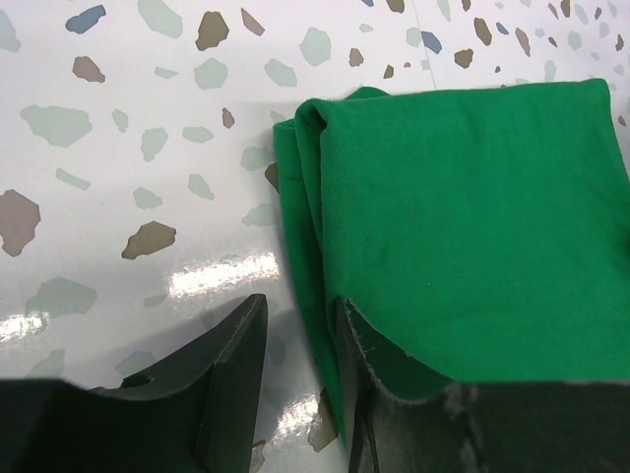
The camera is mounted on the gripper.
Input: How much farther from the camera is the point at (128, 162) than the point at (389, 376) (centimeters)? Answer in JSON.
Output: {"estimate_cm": 6.7}
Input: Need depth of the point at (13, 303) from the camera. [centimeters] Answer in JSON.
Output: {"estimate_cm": 11.8}
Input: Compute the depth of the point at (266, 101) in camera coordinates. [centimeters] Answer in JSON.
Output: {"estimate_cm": 16.7}
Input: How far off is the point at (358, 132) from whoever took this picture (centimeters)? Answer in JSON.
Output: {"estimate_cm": 15.8}
